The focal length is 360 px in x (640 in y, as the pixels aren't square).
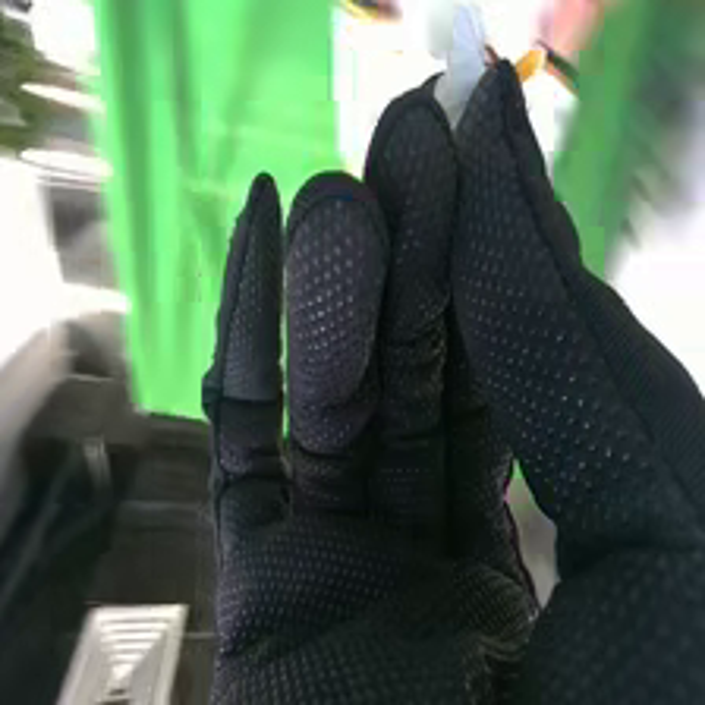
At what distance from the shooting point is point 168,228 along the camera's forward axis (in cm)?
125.6

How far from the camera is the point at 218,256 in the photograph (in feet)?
4.347

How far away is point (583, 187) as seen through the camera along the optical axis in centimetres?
138.5

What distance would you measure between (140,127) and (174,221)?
196mm

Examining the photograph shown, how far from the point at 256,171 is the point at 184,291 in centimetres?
38.3

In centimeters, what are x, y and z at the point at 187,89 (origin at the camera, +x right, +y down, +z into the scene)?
(-54.8, -47.6, 114.7)

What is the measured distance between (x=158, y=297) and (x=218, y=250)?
24.8 cm

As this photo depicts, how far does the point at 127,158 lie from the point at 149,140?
8.0cm

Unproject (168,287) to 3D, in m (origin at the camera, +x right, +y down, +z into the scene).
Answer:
(-0.700, -0.131, 1.321)

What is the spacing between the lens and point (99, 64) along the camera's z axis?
107.0 cm

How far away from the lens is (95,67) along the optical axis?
1070 mm

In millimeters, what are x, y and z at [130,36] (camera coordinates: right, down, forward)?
(-684, -536, 1068)

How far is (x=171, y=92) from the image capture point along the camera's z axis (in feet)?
3.736

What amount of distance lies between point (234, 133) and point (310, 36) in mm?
316

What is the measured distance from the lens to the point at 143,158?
3.842 feet

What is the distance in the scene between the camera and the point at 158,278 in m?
1.303

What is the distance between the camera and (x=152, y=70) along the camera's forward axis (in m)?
1.108

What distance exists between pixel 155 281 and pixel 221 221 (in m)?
0.277
